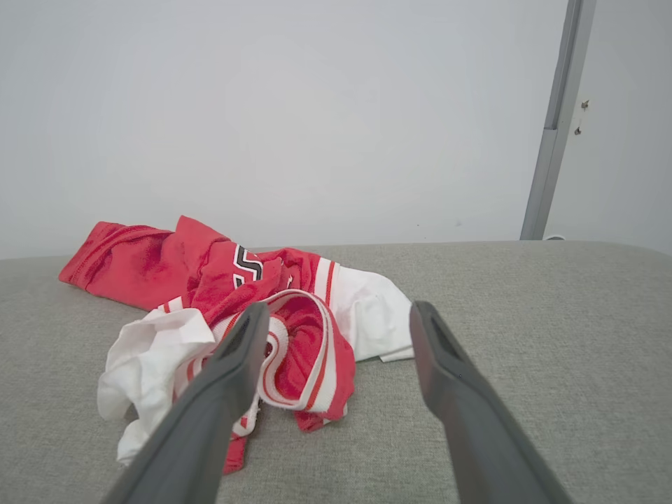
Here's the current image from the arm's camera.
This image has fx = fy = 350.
**Question:** Along the viewing direction, how far away is the surface at (x=619, y=171)?
**Answer:** 55.1 cm.

**Question:** Of the surface at (x=607, y=467) and the surface at (x=15, y=141), is the latter farther from the camera?
**Answer:** Yes.

**Question:** What's the camera depth reading for the surface at (x=264, y=79)?
**Answer:** 45.5 cm.

**Question:** Give me the depth of the surface at (x=310, y=186).
**Answer:** 52.1 cm.

**Question:** Report the point-to-point distance between the surface at (x=546, y=19) and the surface at (x=477, y=290).
**Answer:** 38.3 cm.

**Question:** Farther one, the surface at (x=477, y=290) or the surface at (x=546, y=19)?
**Answer:** The surface at (x=546, y=19).

**Question:** What's the distance between the surface at (x=264, y=79) and the surface at (x=15, y=141)?
**Answer:** 38.9 cm.

**Question:** Could you work out the distance between the surface at (x=619, y=171) and the surface at (x=310, y=186)?
**Answer:** 49.5 cm.

